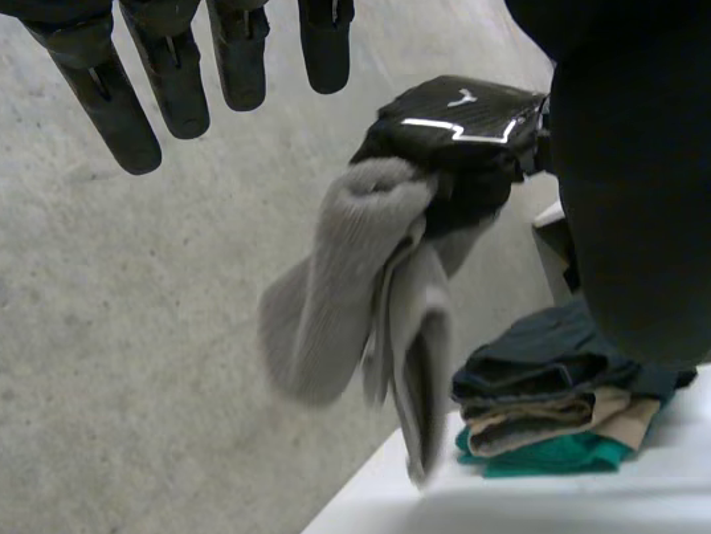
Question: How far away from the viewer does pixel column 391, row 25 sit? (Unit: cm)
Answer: About 142.8 centimetres.

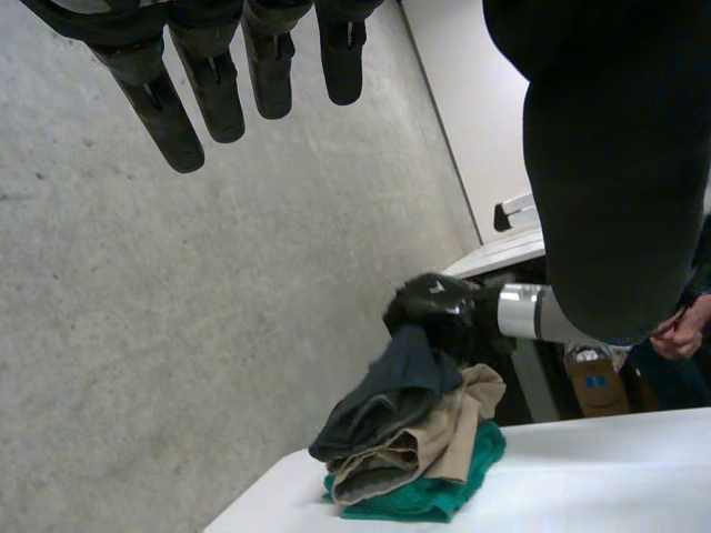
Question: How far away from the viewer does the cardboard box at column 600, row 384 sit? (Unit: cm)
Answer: About 170.1 centimetres.

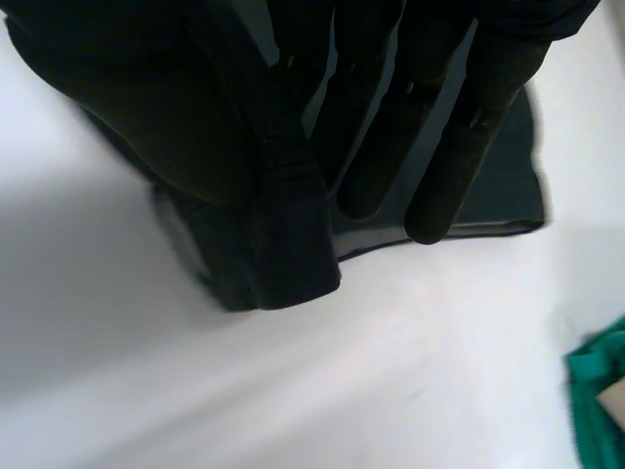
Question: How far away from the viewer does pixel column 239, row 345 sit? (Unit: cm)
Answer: About 20.4 centimetres.

